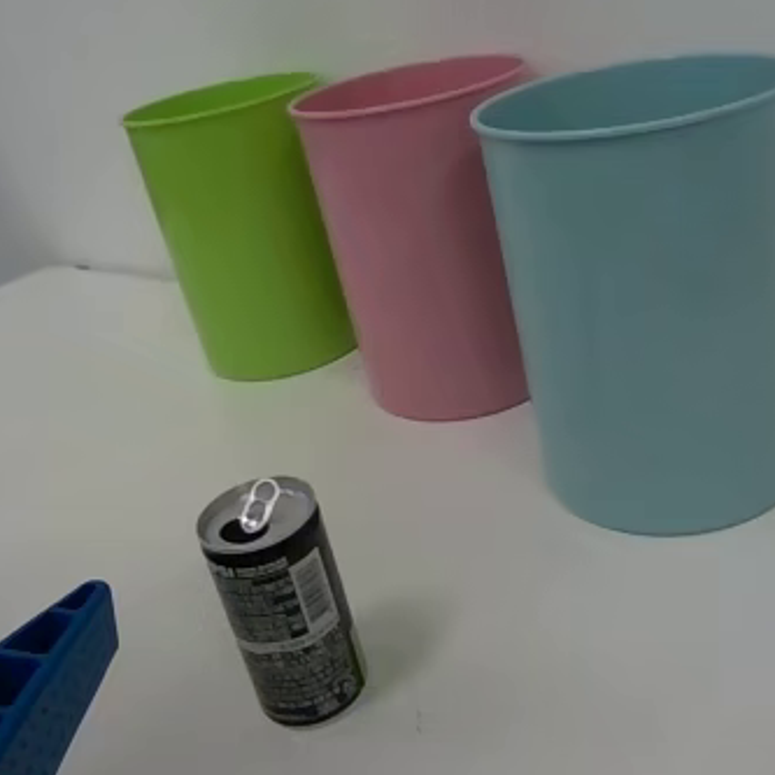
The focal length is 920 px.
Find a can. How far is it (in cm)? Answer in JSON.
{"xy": [273, 569], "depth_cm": 37.6}
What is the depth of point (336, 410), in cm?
68.9
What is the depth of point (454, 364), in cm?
62.0
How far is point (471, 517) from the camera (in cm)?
53.5
